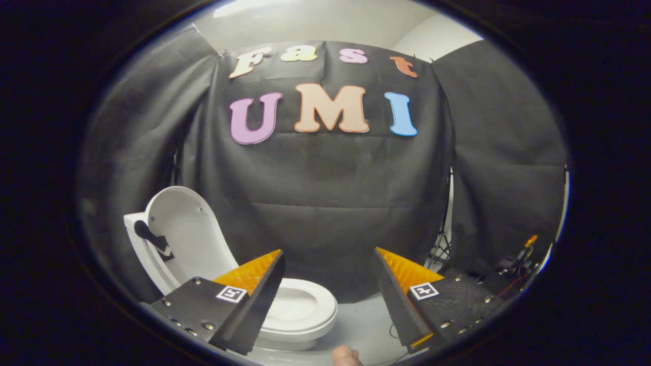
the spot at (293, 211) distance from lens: 74.7 cm
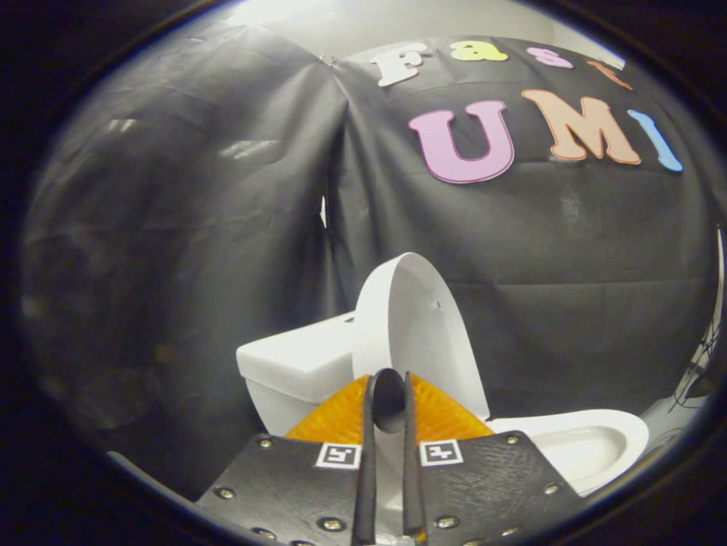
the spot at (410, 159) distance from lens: 72.3 cm
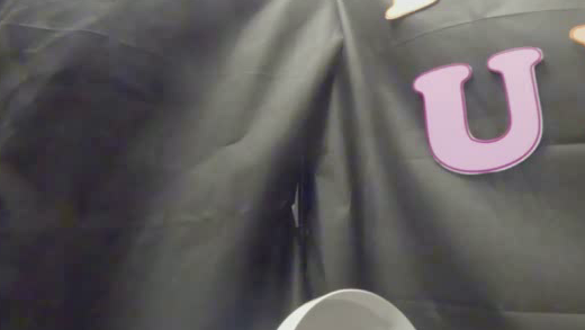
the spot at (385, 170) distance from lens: 89.3 cm
